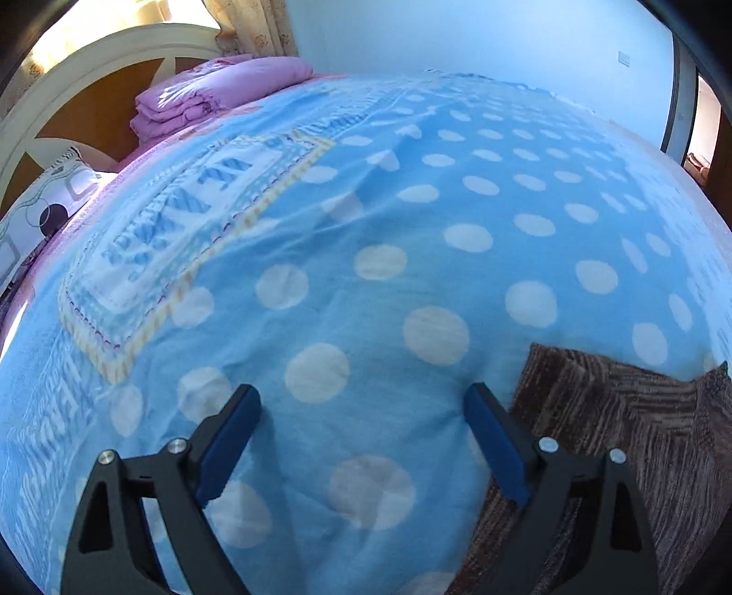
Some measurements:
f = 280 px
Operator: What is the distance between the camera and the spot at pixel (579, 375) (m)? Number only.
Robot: 0.085
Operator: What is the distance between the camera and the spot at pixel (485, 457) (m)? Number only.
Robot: 0.081
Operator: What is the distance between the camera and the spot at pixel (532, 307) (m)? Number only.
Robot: 0.124
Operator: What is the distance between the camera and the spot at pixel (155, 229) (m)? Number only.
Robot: 0.210
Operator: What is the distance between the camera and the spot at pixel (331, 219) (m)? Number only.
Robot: 0.180
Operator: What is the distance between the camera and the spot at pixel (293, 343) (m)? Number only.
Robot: 0.131
